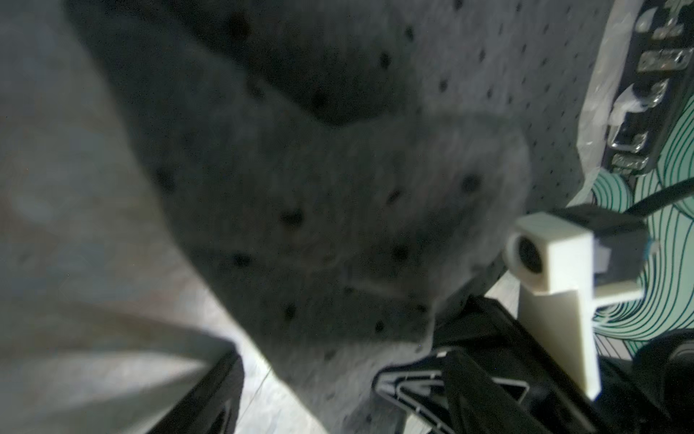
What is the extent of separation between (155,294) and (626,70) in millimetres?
538

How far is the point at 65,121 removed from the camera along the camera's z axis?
0.161ft

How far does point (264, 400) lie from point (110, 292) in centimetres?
7.7

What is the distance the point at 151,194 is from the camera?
61 mm

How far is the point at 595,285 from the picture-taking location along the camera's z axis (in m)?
0.11

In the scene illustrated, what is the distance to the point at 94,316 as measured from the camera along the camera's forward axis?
0.206 feet

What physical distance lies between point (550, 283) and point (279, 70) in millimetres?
143

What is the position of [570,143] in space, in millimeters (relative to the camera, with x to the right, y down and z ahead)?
(219, -68, 233)

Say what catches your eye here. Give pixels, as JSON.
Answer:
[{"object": "cloth", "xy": [338, 225]}]

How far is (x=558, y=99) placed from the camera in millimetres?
185

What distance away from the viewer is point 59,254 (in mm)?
55

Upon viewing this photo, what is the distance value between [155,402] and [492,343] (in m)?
0.17

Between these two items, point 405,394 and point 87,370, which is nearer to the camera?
point 87,370

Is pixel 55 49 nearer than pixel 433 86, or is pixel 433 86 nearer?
pixel 55 49

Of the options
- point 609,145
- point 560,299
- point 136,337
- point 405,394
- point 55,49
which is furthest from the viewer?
point 609,145

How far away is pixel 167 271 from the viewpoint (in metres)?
0.07

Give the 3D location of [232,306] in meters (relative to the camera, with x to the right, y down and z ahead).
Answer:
(-0.039, 0.029, 0.085)

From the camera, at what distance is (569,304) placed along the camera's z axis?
120 millimetres
